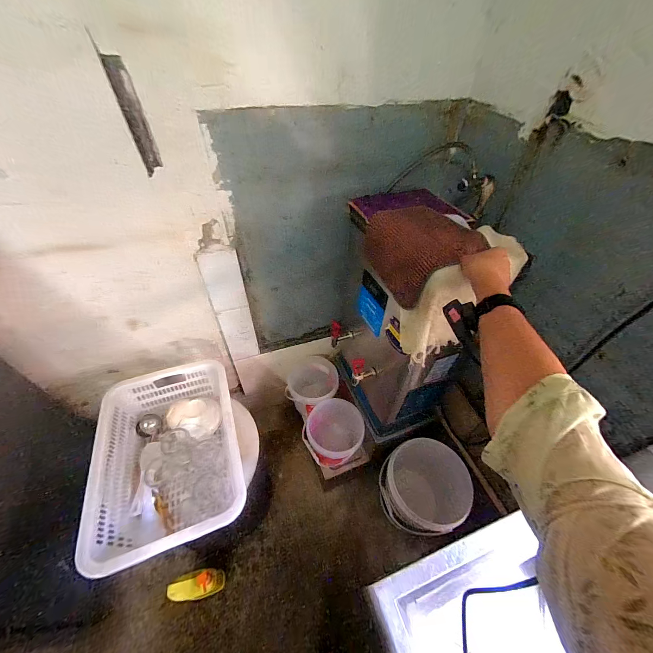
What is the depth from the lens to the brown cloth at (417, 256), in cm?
69.7
